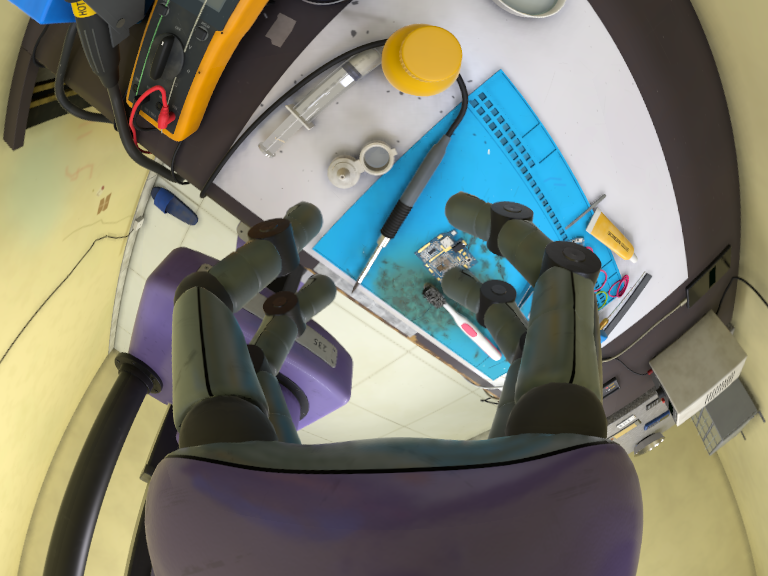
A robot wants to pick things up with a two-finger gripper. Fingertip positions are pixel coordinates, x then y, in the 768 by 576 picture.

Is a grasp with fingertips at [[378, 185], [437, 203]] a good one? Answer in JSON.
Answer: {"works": true}

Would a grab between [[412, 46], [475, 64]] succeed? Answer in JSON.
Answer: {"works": false, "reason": "misses"}

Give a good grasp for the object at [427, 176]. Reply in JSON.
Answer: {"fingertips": [[389, 188], [425, 203]]}

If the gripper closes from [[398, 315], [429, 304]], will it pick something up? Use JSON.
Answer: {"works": false, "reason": "misses"}

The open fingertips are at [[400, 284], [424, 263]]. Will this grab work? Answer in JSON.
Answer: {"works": false, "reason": "misses"}

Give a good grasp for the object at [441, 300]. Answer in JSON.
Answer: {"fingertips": [[420, 301], [445, 282]]}

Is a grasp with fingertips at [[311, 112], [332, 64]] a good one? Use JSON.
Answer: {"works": false, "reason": "too_narrow"}

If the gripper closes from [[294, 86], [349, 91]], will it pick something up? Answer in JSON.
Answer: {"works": false, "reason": "slips"}

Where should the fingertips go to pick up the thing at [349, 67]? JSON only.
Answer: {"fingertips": [[260, 99], [297, 148]]}

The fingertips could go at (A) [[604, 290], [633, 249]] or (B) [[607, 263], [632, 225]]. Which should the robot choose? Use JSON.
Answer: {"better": "B", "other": "off_balance"}

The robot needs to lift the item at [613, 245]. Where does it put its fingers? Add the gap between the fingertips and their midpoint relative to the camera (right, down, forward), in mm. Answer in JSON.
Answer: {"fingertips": [[603, 253], [624, 223]], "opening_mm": 48, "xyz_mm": [288, -62, 308]}

